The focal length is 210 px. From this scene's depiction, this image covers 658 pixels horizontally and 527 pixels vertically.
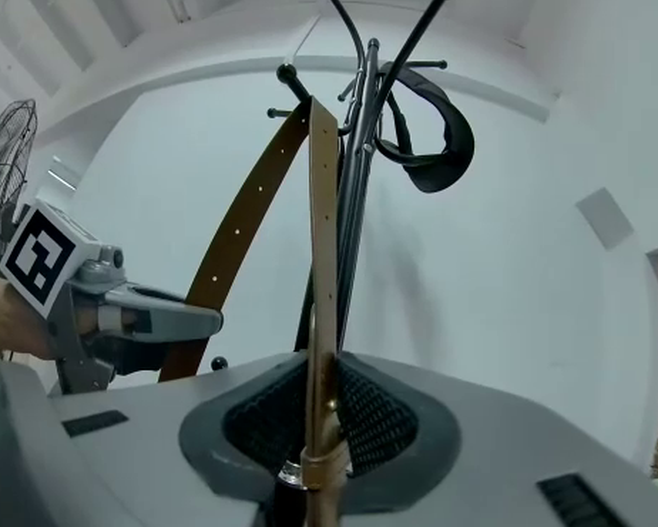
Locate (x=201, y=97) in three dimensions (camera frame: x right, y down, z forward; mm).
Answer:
(-598, -768, 745)

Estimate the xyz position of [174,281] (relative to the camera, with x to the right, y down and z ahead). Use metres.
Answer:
(-0.432, 0.057, 0.526)

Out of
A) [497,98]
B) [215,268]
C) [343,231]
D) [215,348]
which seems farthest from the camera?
[497,98]

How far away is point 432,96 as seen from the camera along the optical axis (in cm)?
24.9

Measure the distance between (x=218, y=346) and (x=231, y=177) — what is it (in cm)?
49.3

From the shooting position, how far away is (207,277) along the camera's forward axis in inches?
7.16

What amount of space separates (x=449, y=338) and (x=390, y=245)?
265 millimetres

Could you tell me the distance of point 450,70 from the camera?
0.671m

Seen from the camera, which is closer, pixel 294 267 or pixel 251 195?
pixel 251 195

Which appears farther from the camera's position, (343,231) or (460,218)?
(460,218)

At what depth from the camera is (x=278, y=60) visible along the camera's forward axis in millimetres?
725

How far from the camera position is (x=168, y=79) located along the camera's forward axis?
79.6 centimetres

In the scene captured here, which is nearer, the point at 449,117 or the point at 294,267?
the point at 449,117

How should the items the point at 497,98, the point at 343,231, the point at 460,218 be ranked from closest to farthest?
the point at 343,231, the point at 460,218, the point at 497,98

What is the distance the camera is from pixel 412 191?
1.854 ft

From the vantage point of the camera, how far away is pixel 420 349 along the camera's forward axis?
462mm

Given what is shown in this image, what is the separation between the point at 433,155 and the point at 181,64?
1.532 m

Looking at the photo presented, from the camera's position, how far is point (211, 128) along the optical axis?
0.674m

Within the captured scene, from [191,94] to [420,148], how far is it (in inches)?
42.86

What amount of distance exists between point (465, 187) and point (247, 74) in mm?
1070

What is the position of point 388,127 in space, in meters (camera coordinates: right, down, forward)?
(0.203, -0.456, 0.632)

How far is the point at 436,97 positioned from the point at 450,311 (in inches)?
17.64

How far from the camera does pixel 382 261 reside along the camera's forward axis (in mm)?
519
